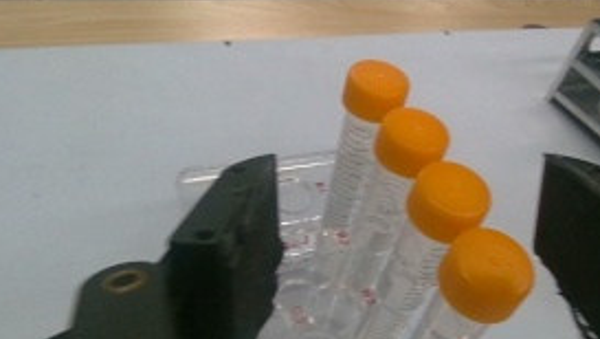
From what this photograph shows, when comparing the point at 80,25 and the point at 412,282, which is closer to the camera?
the point at 412,282

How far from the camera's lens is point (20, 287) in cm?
22.2

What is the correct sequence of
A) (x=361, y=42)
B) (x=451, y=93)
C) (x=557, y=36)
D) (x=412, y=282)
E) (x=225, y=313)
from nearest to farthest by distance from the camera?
(x=225, y=313) → (x=412, y=282) → (x=451, y=93) → (x=361, y=42) → (x=557, y=36)

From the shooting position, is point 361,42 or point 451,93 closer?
point 451,93

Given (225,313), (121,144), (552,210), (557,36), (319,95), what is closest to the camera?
(225,313)

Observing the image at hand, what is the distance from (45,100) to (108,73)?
4.2 centimetres

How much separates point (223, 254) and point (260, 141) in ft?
0.764

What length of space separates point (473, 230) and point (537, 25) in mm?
497

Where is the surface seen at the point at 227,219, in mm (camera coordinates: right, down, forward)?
(-11, 8, 78)

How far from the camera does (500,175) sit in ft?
1.006

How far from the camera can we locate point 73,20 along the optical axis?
1.328ft

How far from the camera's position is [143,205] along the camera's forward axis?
0.851 ft

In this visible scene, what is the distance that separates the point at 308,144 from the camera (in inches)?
12.06

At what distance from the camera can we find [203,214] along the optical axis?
0.080 meters

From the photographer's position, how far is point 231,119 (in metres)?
0.313

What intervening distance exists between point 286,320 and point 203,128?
0.182 meters

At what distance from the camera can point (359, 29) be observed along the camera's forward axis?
45.5 centimetres

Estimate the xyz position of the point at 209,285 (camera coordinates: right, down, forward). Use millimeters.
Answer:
(-13, 17, 73)

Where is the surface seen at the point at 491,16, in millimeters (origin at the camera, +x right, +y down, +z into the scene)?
(214, -171, 515)

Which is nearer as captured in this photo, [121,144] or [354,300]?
[354,300]

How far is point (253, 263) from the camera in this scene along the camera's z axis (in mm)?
82

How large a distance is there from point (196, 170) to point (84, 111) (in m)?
0.155

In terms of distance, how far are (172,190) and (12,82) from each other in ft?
0.430
